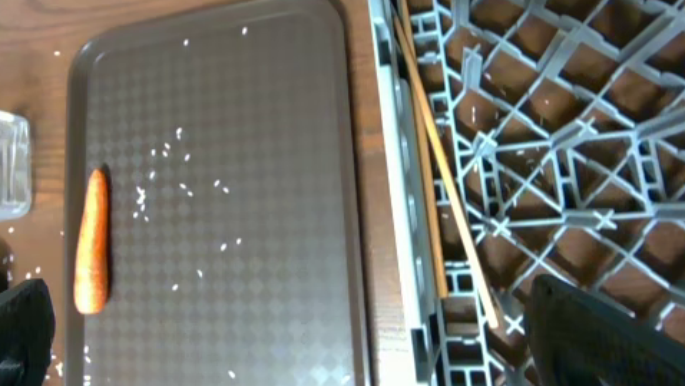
Q1. Would a 29 inches advance of the TCP along its approach vector fall short of the black tray at <228, 73>? Write 1 for yes and 0 for no.
A1. 0

Q2. Work out how far left or right the carrot at <90, 267> is from the claw.
A2. Should be 7.5 inches to the left.

Q3. gripper has to go left to reach the black tray at <228, 73>? Write 1 for yes and 0 for no.
A3. 1

Q4. How far forward until the jaws are level with the carrot at <90, 267>?
A4. About 11.1 inches along the axis.

